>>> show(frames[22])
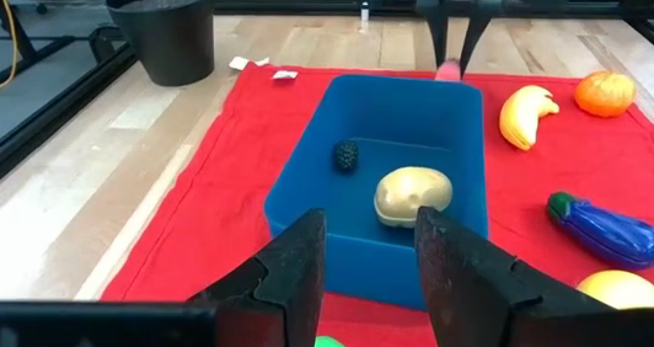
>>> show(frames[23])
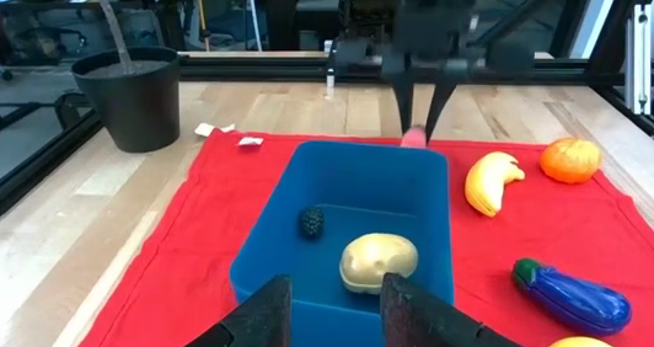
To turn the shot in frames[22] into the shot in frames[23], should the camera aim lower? no
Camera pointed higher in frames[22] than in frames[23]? no
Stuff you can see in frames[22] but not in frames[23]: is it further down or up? down
